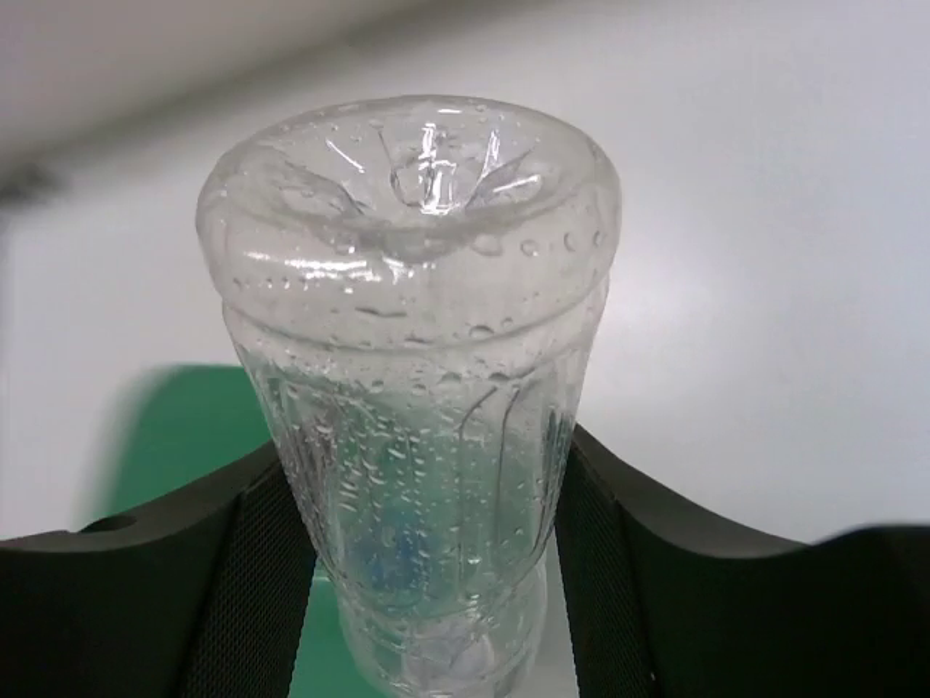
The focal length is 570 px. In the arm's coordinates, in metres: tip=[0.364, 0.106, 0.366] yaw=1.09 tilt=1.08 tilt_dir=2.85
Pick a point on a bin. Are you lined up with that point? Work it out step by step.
Bin: at (175, 436)
Going straight down, the gripper lands at: (602, 441)
Offset right in the image ≈ -0.223 m
Offset up in the image ≈ -0.001 m
Image right, in the arm's axes = (cos(yaw), sin(yaw)) = (cos(1.09), sin(1.09)) = (0.462, 0.887)
Image up, in the arm's axes = (-sin(yaw), cos(yaw)) = (-0.887, 0.462)
Move = offset right * image right + offset up * image up = -0.223 * (0.462, 0.887) + (-0.001) * (-0.887, 0.462) = (-0.102, -0.198) m
New position = tip + move = (0.364, 0.106) + (-0.102, -0.198) = (0.262, -0.092) m
Distance to move = sqrt((-0.102)^2 + (-0.198)^2) = 0.223 m
Lined up (within 0.02 m)? 0.223 >= 0.02, so no
